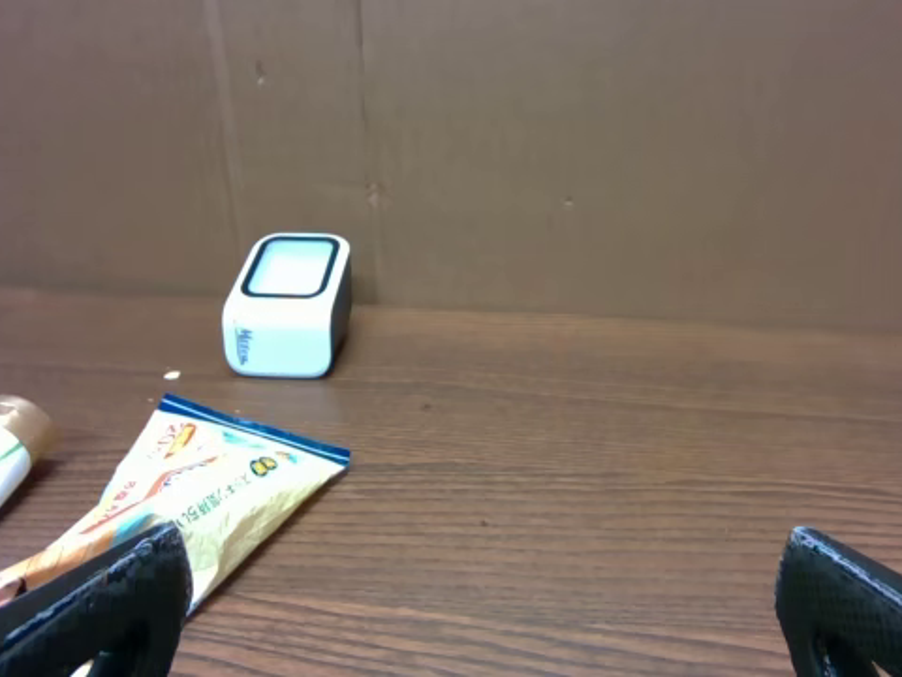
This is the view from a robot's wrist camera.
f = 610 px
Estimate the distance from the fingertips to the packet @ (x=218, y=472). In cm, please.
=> ~26.9 cm
